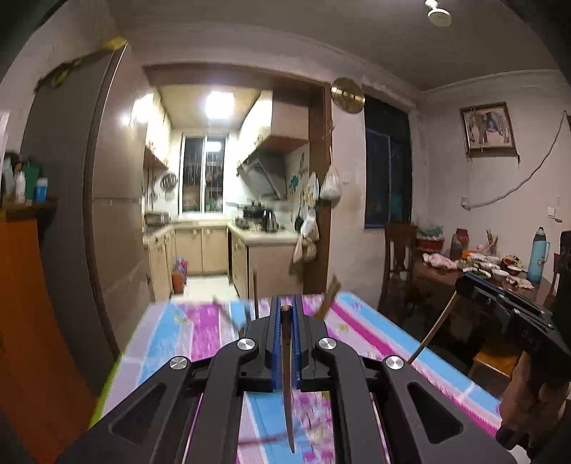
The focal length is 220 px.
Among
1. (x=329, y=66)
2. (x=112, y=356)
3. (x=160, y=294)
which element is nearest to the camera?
(x=112, y=356)

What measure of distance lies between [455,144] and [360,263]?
65.86 inches

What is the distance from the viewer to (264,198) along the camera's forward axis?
2.924 metres

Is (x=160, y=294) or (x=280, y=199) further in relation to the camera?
(x=280, y=199)

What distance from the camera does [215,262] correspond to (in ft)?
10.209

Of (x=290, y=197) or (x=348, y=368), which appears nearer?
(x=348, y=368)

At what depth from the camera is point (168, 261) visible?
7.378 feet

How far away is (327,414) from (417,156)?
102.90 inches

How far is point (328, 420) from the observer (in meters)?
0.288

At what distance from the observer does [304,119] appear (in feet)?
5.724

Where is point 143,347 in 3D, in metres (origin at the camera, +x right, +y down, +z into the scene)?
(-0.362, 0.267, 0.434)

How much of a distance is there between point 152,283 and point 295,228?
1.414m

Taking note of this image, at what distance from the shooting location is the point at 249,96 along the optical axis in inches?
82.86

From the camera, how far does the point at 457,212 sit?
1734 mm

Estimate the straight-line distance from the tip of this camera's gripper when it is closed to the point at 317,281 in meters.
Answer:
1.741

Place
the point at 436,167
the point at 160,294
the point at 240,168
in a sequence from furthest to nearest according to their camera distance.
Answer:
the point at 240,168, the point at 436,167, the point at 160,294

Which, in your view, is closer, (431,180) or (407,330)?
(407,330)

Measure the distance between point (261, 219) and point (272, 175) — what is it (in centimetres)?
53.2

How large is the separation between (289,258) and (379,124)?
1.614 m

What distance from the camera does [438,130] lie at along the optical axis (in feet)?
5.843

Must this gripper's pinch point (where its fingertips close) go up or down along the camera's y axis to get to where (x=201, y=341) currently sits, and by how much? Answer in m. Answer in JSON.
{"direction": "down", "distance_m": 0.222}

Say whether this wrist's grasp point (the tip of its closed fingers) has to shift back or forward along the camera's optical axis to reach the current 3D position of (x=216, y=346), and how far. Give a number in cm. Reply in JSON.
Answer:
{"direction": "forward", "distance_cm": 36.6}

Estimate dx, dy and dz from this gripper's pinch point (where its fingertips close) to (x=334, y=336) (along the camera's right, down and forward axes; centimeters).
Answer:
(14.0, 22.6, 43.6)

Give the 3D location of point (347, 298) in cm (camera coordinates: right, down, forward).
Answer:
(24.3, 21.6, 81.3)

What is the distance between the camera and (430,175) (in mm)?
2020

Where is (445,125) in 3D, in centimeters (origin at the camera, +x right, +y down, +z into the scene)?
(175.9, -128.9, 167.0)

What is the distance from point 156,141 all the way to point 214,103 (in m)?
0.868
